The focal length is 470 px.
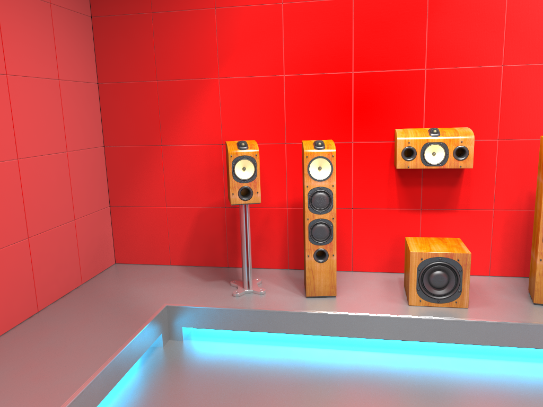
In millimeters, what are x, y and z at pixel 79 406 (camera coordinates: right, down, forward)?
(-881, 932, 2160)

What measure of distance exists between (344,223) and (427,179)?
2.24 feet

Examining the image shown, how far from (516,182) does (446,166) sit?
578 millimetres

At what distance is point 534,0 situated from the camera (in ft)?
10.1

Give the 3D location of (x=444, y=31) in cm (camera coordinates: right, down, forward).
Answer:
(118, -117, 321)

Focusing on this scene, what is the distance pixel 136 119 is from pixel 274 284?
1701mm

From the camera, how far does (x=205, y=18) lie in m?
3.49

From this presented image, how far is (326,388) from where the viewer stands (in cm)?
256

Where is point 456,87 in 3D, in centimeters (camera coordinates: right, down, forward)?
(129, -80, 326)

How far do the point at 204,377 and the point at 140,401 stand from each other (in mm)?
377

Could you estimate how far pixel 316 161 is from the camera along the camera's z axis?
2.99m

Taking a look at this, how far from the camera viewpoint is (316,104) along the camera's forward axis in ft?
11.3

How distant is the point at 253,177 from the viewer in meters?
3.11

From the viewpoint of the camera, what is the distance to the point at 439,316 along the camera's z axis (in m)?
2.83

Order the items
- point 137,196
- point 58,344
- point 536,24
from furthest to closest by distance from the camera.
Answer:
point 137,196 → point 536,24 → point 58,344

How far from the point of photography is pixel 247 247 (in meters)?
3.24

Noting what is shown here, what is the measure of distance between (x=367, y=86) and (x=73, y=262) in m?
2.48

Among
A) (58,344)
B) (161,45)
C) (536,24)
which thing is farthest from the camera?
(161,45)

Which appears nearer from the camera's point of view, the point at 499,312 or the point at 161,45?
the point at 499,312

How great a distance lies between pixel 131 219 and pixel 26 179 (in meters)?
1.08

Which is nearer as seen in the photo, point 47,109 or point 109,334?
point 109,334

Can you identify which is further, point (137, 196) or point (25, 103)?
point (137, 196)

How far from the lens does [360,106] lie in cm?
340
